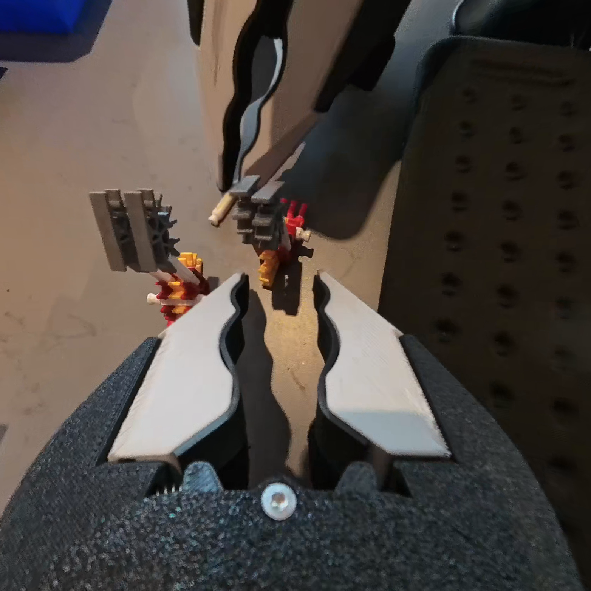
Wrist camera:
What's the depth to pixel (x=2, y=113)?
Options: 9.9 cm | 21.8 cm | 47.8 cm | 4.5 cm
21.8 cm
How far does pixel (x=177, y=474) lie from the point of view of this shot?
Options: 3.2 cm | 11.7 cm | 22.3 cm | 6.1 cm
6.1 cm
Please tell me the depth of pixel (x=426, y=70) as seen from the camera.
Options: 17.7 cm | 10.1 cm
17.7 cm
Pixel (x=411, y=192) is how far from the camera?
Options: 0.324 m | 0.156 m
0.156 m
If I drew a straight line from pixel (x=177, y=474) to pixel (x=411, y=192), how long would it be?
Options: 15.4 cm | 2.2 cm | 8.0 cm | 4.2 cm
15.4 cm
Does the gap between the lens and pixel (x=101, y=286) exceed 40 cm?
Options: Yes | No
No
